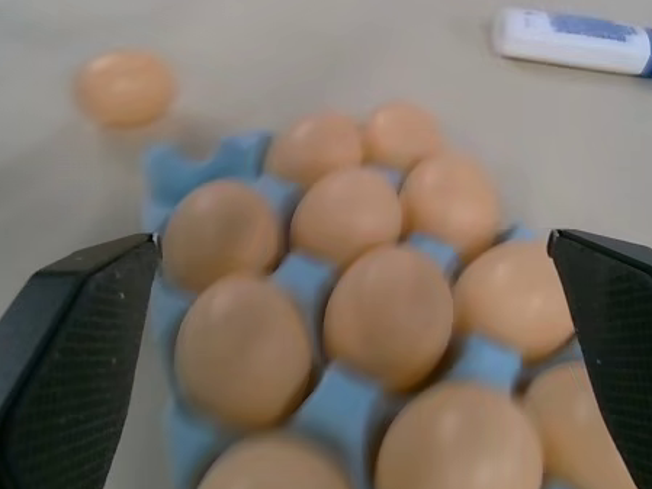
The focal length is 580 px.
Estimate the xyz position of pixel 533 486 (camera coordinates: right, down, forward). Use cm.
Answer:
(5.4, 6.2, 15.1)

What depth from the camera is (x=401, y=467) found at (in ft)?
0.504

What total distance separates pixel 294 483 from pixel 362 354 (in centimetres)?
5.1

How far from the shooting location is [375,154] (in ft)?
0.852

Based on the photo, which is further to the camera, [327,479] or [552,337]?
[552,337]

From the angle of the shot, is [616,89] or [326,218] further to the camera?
[616,89]

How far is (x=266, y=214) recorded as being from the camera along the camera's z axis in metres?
0.213

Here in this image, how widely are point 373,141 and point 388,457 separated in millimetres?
147

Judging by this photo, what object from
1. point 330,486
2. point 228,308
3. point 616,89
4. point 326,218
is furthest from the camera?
point 616,89

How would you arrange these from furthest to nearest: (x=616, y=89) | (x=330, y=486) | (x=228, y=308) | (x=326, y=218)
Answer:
(x=616, y=89), (x=326, y=218), (x=228, y=308), (x=330, y=486)

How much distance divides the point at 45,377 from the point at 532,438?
0.130 metres

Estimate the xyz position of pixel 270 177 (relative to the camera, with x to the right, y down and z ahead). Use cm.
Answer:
(-2.4, -2.9, 24.9)

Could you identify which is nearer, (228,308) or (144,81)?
(228,308)

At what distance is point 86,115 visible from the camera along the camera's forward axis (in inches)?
12.83

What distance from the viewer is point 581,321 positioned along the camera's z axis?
3.69 inches

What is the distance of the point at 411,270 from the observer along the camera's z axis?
0.191 meters

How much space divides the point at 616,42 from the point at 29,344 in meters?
0.452

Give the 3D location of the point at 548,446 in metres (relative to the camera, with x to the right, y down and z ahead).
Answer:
(0.060, 0.055, 0.158)

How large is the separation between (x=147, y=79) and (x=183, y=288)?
148 millimetres

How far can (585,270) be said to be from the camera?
0.305ft

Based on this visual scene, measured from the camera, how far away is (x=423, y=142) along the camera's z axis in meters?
0.266

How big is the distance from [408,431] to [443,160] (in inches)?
4.84

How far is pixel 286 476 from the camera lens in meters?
0.140
